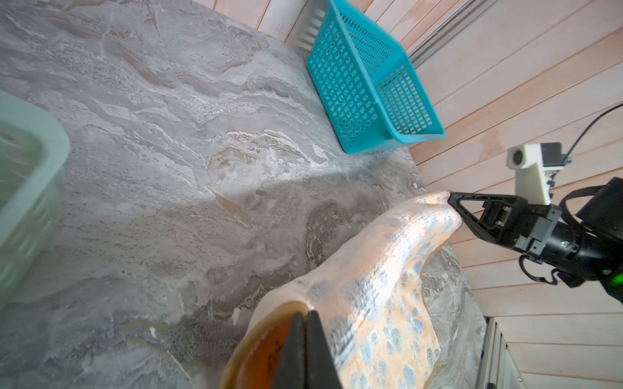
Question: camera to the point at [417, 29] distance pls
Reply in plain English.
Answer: In camera coordinates, the point at [417, 29] has a depth of 56.3 centimetres.

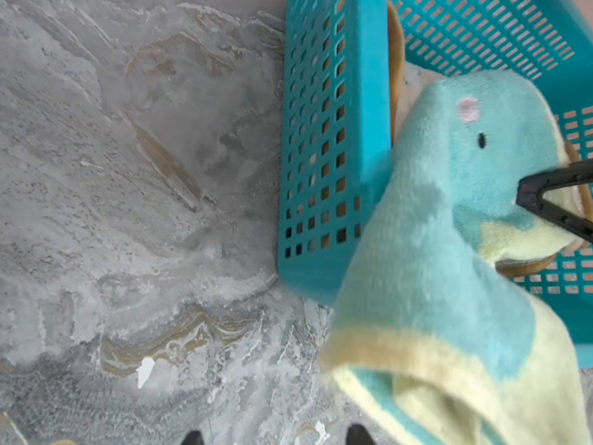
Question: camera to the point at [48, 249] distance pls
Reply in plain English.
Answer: In camera coordinates, the point at [48, 249] has a depth of 15.6 centimetres.

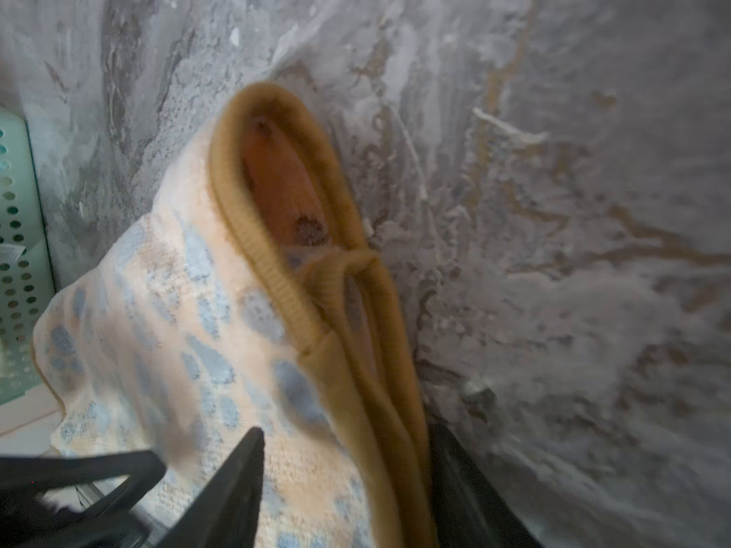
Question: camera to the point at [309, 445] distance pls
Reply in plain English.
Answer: In camera coordinates, the point at [309, 445] has a depth of 9.5 centimetres.

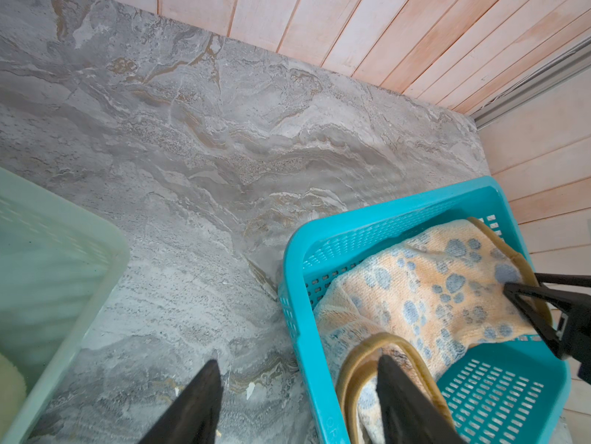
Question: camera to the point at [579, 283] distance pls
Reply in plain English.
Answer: In camera coordinates, the point at [579, 283] has a depth of 26.4 centimetres.

